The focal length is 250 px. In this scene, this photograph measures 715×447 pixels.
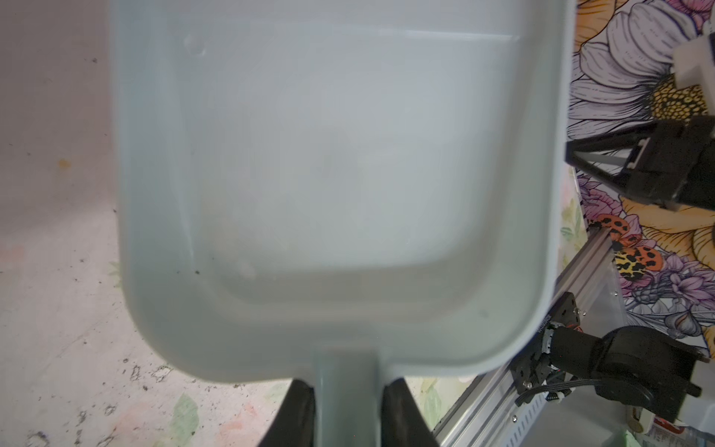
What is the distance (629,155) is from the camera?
0.248 m

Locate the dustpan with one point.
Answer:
(329, 174)

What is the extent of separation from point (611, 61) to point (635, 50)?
0.095 feet

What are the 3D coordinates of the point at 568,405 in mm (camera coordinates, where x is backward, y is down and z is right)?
(-461, 326, 403)

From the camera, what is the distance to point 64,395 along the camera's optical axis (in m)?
0.165

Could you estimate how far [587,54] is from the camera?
1.553ft

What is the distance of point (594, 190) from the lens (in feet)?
1.781

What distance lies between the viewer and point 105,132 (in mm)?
177

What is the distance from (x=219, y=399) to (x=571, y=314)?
558 mm

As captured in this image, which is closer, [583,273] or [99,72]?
[99,72]

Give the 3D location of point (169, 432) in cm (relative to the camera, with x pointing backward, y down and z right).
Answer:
(-19.0, 15.4, -13.5)

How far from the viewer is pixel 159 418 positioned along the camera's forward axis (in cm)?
18.8

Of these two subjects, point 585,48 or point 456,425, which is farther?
point 585,48

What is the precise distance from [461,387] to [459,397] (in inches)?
0.52

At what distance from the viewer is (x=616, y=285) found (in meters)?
0.567

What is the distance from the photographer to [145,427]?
18.4 centimetres

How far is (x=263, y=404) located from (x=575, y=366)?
1.431 feet

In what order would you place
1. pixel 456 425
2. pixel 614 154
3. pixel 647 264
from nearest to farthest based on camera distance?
pixel 614 154, pixel 456 425, pixel 647 264
